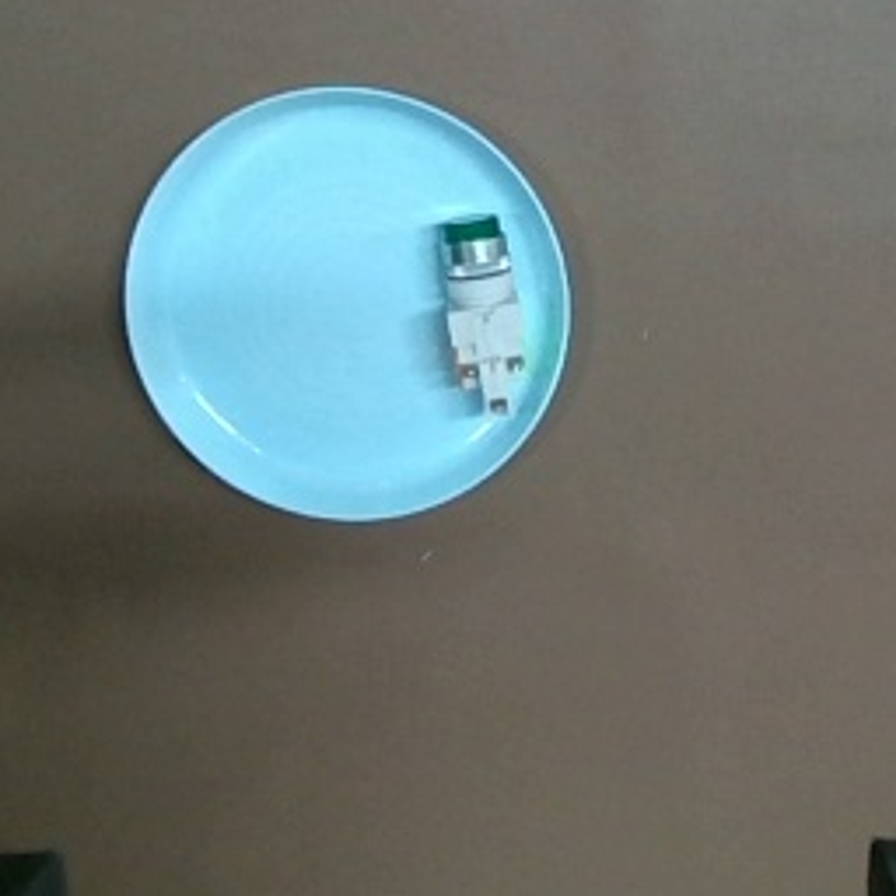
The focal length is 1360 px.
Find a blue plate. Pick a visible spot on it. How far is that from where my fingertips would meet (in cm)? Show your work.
Where the fingertips would meet: pixel (475, 877), depth ≈ 16.4 cm
Blue plate: pixel (288, 334), depth ≈ 58.0 cm
Forward = object depth − fingertip depth = 58.0 − 16.4 = 41.6 cm
Right of the fingertips ≈ -10.6 cm
Down from the fingertips ≈ -7.5 cm
Distance = √(forward² + right² + down²) = √(41.6² + (-10.6)² + (-7.5)²) = 43.6 cm
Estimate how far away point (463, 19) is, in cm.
55.3
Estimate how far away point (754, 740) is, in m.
0.636
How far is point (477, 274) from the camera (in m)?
0.548
